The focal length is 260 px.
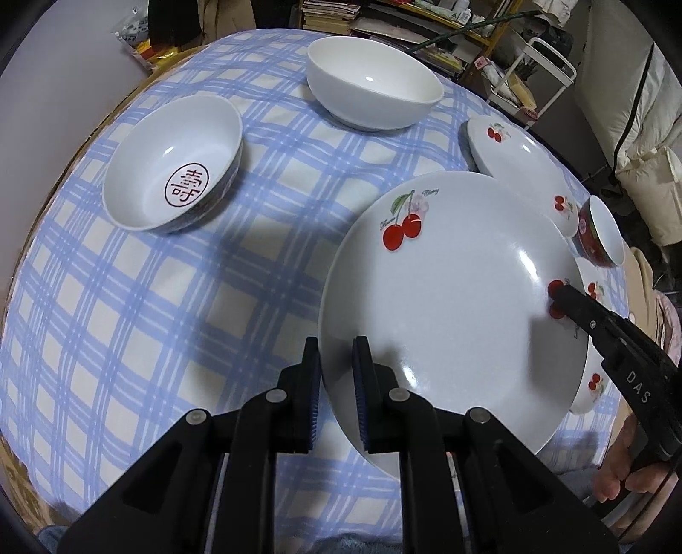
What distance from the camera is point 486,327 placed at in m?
0.152

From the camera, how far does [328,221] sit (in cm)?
19.2

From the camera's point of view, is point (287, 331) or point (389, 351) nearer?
point (389, 351)

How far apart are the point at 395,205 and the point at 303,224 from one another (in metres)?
0.076

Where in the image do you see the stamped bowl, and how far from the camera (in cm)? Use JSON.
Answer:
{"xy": [172, 157], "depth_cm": 17.1}

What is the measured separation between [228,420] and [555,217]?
1.241ft

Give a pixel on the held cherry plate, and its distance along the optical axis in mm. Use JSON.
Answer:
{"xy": [452, 307], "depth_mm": 151}

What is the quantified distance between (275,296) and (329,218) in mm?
70

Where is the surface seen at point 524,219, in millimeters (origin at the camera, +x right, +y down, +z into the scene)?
(132, -41, 149)

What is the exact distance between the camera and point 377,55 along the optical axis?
0.213 meters

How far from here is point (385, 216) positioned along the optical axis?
13.8cm

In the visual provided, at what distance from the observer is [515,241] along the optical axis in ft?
0.517

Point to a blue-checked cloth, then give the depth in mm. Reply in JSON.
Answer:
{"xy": [179, 324], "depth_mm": 154}

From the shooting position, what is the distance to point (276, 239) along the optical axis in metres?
0.182

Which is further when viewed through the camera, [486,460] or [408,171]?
[408,171]

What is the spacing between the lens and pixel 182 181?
0.176 meters

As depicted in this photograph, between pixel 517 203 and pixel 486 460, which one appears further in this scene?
pixel 517 203

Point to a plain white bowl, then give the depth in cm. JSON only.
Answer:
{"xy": [373, 83], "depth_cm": 23.5}

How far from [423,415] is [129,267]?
21.1cm

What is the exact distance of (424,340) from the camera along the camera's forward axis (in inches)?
5.75

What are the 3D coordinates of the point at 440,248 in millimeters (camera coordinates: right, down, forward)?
(64, -18, 155)
